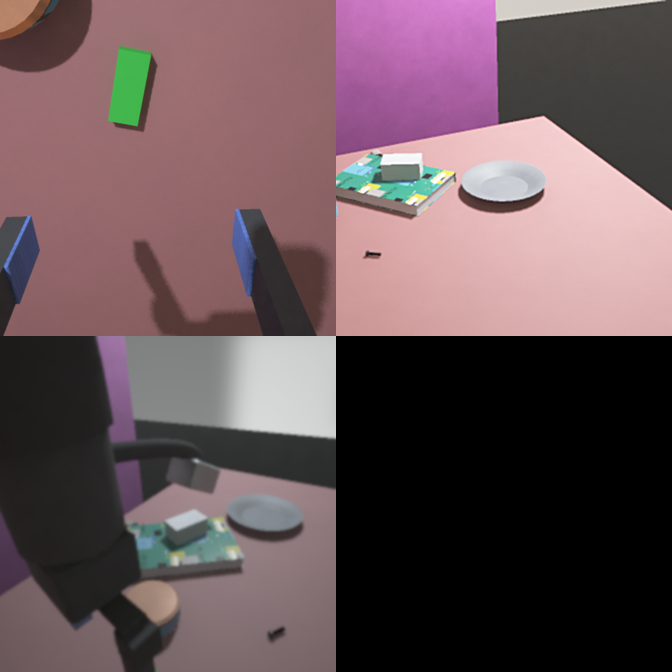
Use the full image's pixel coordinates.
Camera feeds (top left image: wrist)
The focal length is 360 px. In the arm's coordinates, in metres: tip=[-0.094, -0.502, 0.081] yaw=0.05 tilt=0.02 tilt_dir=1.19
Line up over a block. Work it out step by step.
Block: pixel (129, 85)
Going straight down, the gripper lands at: (139, 126)
Gap right in the picture ≈ -0.004 m
Gap up in the picture ≈ 0.033 m
Picture right, in the arm's axes = (cos(yaw), sin(yaw)) = (cos(0.05), sin(0.05)) = (0.999, 0.050)
Picture up, in the arm's axes = (-sin(yaw), cos(yaw)) = (-0.050, 0.999)
Move = gap right · picture right + gap up · picture up = -0.004 · (0.999, 0.050) + 0.033 · (-0.050, 0.999) = (-0.006, 0.033) m
Goal = tip + move = (-0.094, -0.502) + (-0.006, 0.033) = (-0.100, -0.469) m
Distance to move = √((-0.006)² + 0.033²) = 0.034 m
Lined up before moving (within 0.02 m)? 0.034 ≥ 0.02, so no
